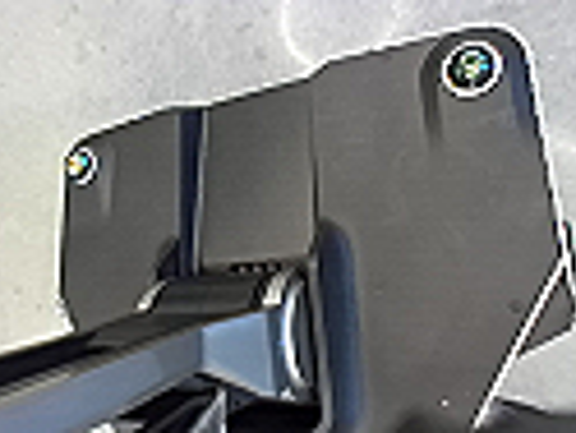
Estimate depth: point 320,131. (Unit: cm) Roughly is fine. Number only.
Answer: 47
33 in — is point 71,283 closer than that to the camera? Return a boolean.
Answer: True
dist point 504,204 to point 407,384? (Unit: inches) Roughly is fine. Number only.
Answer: 8
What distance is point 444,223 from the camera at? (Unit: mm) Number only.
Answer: 401
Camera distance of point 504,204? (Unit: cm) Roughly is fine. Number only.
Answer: 38
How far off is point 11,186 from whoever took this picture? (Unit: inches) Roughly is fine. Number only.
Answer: 44
